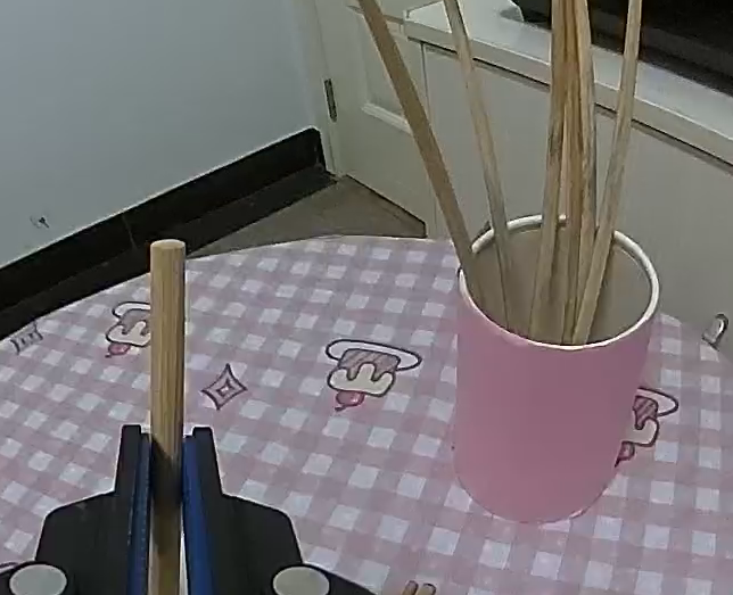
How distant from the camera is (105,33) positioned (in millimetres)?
1430

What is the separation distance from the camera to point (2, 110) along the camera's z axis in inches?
53.95

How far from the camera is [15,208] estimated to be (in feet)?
4.910

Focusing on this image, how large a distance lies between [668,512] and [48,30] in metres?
1.499

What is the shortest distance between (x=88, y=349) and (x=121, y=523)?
1.160ft

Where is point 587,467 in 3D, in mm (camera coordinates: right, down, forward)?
(94, 68, 277)

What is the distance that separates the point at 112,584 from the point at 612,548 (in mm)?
262

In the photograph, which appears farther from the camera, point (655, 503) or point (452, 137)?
point (452, 137)

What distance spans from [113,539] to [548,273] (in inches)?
9.24

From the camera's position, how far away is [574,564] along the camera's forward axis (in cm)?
28.1

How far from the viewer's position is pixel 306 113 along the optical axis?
1854 millimetres

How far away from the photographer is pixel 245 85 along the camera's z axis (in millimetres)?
1708

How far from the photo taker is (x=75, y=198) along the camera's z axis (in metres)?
1.582

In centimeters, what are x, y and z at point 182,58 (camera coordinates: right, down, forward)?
(-41.8, -57.2, 157.2)

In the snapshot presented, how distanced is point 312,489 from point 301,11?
5.100 ft

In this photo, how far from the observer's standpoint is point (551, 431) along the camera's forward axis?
260 millimetres

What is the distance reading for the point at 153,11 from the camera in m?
1.471

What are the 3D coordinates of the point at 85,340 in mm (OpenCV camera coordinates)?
(-175, 28, 419)

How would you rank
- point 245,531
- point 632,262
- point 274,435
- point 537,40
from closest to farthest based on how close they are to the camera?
point 245,531 < point 632,262 < point 274,435 < point 537,40

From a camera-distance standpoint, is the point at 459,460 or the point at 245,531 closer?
the point at 245,531

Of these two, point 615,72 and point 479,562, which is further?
point 615,72

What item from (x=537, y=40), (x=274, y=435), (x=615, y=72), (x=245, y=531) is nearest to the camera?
(x=245, y=531)

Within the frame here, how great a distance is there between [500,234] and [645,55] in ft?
1.035
